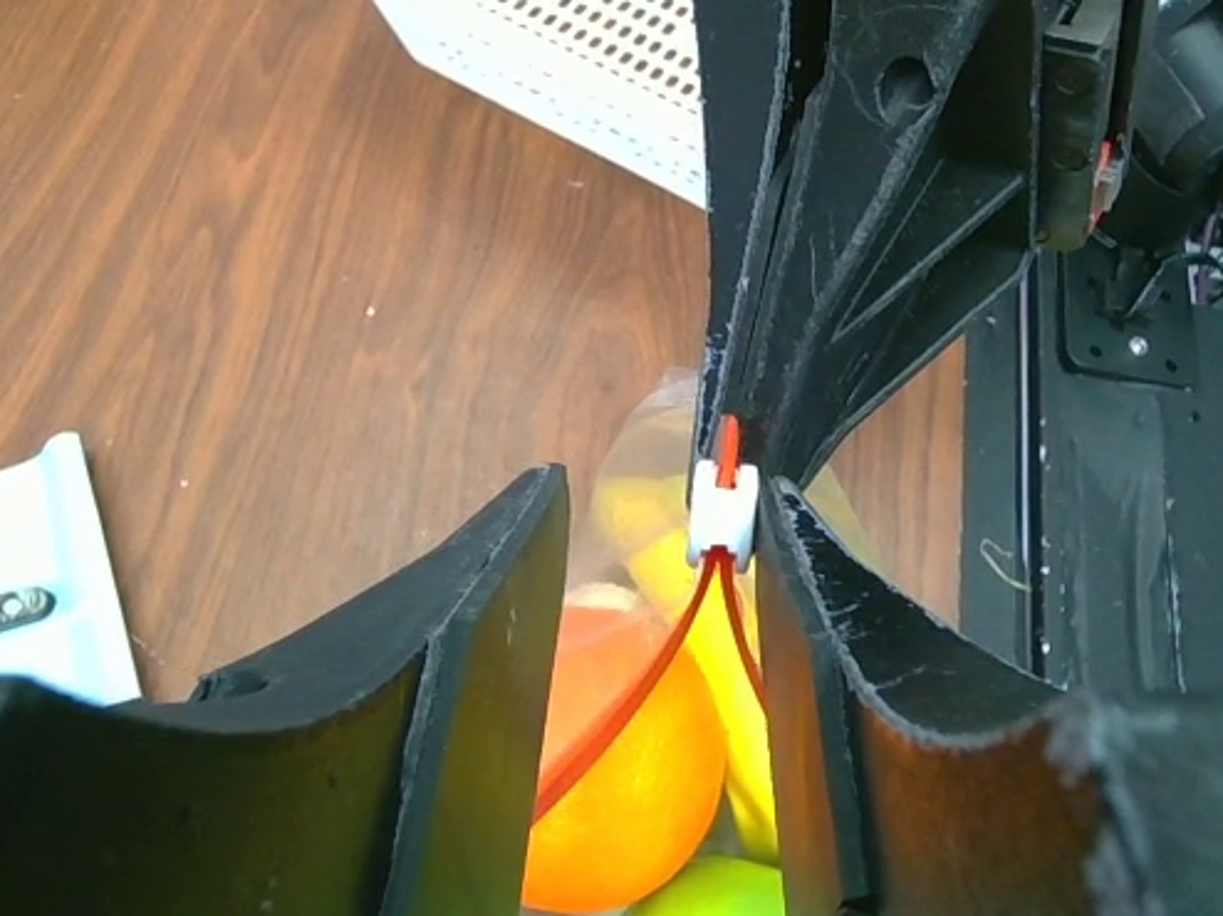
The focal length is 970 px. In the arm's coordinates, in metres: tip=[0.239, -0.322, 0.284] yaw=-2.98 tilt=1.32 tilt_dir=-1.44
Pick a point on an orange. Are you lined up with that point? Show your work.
Orange: at (632, 820)
Spot straight below the gripper: (610, 702)
Error right in the picture ≈ 0.002 m
Error up in the picture ≈ -0.045 m
Picture right, in the arm's axes = (cos(yaw), sin(yaw)) = (cos(-2.98), sin(-2.98)) = (-0.987, -0.161)
Picture up, in the arm's axes = (-sin(yaw), cos(yaw)) = (0.161, -0.987)
Move = error right * picture right + error up * picture up = 0.002 * (-0.987, -0.161) + (-0.045) * (0.161, -0.987) = (-0.009, 0.044) m
New position = tip + move = (0.239, -0.322) + (-0.009, 0.044) = (0.230, -0.278) m
Distance to move = sqrt((-0.009)^2 + 0.044^2) = 0.045 m
Lined up (within 0.02 m)? 0.045 >= 0.02, so no
